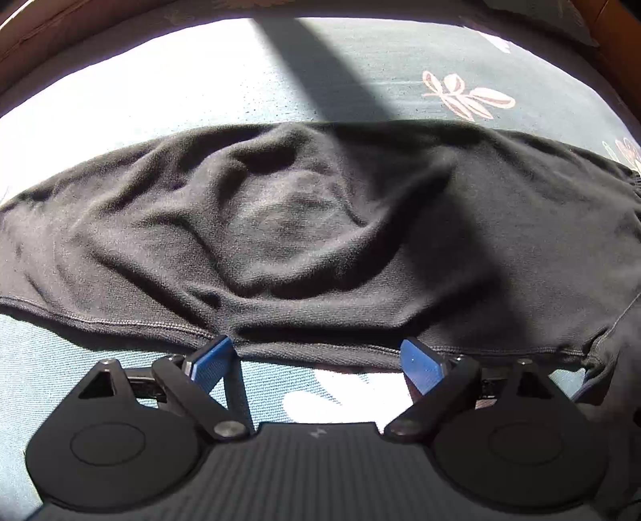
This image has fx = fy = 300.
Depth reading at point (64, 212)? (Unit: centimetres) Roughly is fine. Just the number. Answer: 17
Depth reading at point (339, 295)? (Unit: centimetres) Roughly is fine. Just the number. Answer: 15
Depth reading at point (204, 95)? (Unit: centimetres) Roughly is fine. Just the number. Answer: 22
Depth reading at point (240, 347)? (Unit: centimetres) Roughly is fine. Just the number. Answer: 14
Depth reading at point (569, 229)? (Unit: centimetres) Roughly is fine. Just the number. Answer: 18
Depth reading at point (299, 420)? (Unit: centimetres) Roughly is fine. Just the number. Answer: 13
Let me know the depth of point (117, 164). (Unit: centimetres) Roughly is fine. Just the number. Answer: 18
